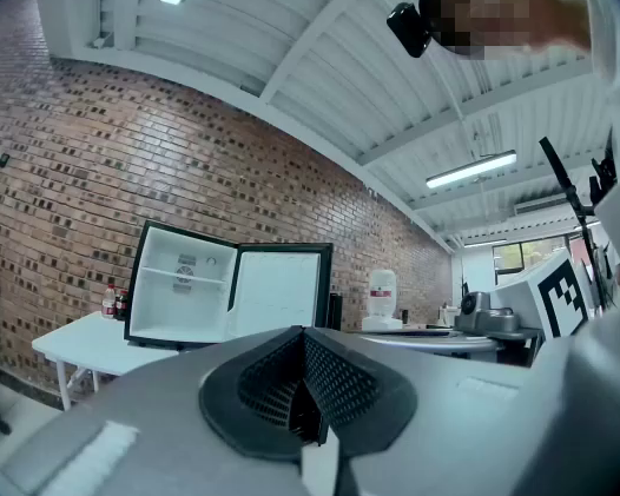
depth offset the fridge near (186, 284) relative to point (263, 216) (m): -0.5
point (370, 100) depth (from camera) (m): 1.5
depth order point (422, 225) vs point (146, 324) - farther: point (422, 225)
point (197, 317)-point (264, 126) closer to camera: point (197, 317)
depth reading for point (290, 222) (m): 1.4
